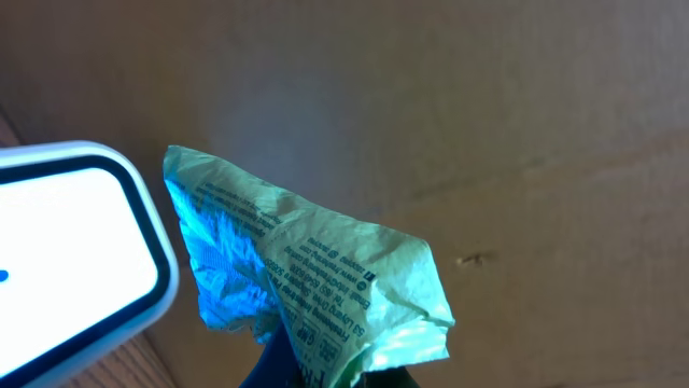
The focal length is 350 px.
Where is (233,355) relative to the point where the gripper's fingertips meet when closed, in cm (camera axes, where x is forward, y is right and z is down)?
(15.4, -7.7, 8.2)

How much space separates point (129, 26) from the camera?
193mm

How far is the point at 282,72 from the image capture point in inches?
7.21

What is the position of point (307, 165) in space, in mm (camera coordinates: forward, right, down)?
(196, -19, -15)

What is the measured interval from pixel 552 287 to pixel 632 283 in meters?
0.037

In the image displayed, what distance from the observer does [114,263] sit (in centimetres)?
14.9

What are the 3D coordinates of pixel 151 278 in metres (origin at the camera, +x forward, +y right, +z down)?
(0.161, -0.088, 0.040)

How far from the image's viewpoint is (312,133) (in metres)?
0.190

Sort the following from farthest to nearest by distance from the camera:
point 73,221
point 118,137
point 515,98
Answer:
1. point 118,137
2. point 515,98
3. point 73,221

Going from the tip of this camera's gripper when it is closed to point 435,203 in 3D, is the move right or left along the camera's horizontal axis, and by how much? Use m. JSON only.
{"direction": "right", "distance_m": 0.050}

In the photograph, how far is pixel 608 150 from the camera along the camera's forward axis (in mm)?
163

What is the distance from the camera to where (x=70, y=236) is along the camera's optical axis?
0.451 feet

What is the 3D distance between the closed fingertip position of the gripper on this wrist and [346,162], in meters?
0.109

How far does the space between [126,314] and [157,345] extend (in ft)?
0.398

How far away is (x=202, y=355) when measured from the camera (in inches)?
10.02

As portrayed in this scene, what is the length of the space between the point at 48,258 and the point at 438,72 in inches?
7.14

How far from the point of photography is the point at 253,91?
7.45 inches

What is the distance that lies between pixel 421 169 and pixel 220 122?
11.6 cm

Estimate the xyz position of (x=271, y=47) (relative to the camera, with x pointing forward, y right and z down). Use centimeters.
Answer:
(18.0, -3.6, -7.5)

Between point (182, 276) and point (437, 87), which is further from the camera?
point (182, 276)

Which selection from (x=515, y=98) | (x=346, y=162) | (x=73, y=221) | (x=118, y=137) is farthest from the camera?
(x=118, y=137)

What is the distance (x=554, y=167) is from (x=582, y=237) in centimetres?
4.0

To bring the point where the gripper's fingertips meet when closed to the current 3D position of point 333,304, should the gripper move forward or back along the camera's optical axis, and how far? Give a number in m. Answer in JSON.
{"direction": "back", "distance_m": 0.024}

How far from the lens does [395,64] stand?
0.561ft

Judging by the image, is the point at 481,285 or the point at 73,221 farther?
the point at 481,285

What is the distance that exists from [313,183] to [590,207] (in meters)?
0.143
